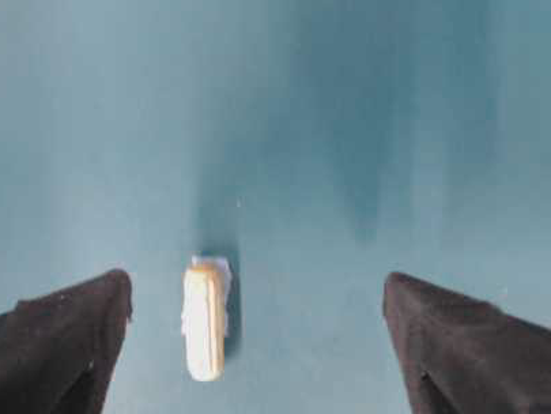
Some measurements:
Query: Next, the distance between the rod @ column 203, row 319 and the point at column 328, row 63. Answer in cm.
Result: Approximately 6.0 cm.
Query: If I'm looking through this camera, how far away is the rod @ column 203, row 319? Answer in cm.
Result: Approximately 19.1 cm.
Query: how far away is the point at column 148, row 55 from the camera in this shot
Answer in cm.
Result: Approximately 18.3 cm.
Query: Range to the point at column 374, row 294? Answer in cm.
Result: Approximately 19.4 cm.
Query: distance from camera to the point at column 274, row 33? Answer in cm.
Result: Approximately 18.1 cm.
Query: What's the distance from my viewpoint to the point at column 37, row 213? Answer in cm.
Result: Approximately 19.3 cm.
Query: Could you estimate how far the point at column 472, row 100 is from the camera? Answer in cm.
Result: Approximately 18.2 cm.
